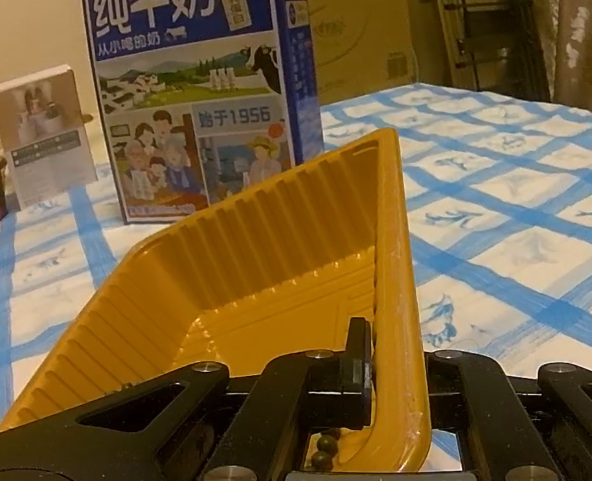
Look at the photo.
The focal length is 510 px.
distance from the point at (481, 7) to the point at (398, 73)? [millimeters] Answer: about 732 mm
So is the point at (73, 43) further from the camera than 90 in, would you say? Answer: no
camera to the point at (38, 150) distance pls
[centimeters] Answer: about 68.2 cm
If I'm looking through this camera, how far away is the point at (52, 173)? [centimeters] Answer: about 70.3 cm
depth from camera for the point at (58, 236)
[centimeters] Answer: about 56.8 cm
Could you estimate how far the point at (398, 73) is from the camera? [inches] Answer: about 40.9 in
